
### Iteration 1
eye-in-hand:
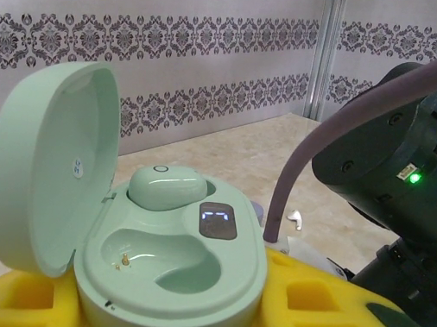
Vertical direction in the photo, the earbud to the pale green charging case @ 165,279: down.

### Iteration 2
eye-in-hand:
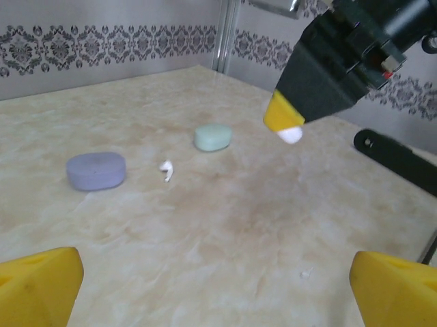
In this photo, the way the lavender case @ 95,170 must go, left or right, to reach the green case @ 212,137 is right.
